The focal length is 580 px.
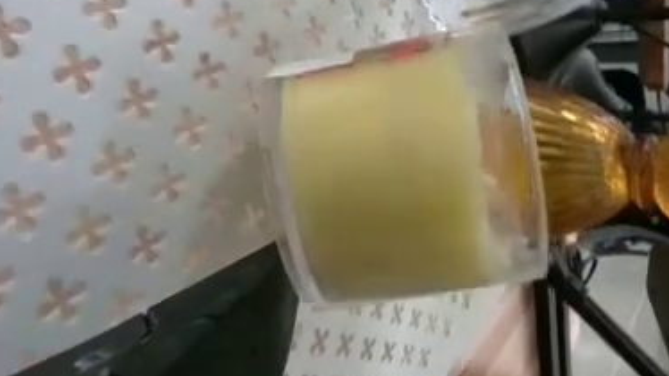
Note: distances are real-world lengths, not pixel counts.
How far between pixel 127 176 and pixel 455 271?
0.057 m

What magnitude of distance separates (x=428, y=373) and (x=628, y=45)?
4.923ft

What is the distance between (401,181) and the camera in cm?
9.2

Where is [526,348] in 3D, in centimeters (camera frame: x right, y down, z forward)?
(25.4, 21.1, 74.0)

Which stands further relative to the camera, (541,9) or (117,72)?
(541,9)

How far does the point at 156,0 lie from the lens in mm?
101

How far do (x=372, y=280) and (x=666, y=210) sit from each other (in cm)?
11.1

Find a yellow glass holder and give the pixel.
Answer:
(578, 163)

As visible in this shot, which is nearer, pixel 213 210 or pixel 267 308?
pixel 267 308

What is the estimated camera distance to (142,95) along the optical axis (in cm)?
10.1

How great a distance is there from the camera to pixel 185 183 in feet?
0.361

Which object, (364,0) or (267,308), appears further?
(364,0)

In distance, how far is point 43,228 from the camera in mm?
92

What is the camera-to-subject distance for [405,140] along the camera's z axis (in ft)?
0.300

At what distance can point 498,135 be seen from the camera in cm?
9.2

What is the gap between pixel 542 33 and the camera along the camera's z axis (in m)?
0.210

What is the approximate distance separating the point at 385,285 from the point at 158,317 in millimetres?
38

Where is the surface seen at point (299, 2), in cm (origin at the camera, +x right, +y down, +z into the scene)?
(-0.7, -4.0, 12.7)
